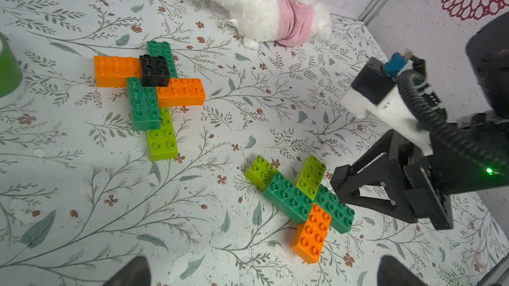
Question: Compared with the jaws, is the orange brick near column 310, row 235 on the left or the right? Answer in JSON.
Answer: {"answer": "right"}

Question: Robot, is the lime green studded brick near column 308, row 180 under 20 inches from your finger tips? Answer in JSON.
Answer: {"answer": true}

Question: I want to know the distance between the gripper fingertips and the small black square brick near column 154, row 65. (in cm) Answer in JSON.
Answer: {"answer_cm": 28.8}

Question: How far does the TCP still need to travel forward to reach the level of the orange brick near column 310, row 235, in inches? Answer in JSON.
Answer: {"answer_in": 6.1}

